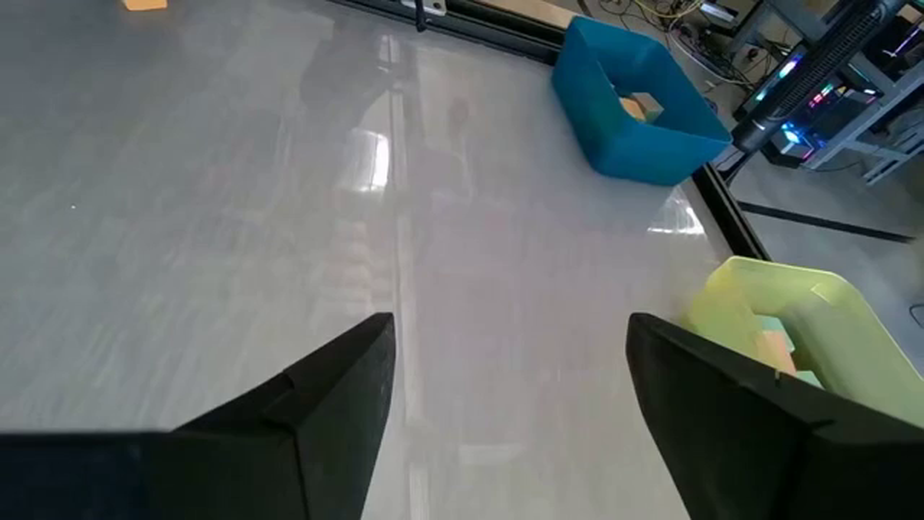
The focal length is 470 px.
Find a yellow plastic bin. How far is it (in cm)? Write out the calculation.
Pixel: (848, 348)
Edges: (807, 363), (842, 280)
Span in the image = √((842 - 807)² + (363 - 280)²) = 90 px
Actual span ≈ 7.0 cm
Distance = focal length · actual span / span in the image = 470 · 7.0 / 90 = 36.6 cm
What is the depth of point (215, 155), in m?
0.314
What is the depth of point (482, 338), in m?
0.294
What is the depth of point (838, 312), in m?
0.352
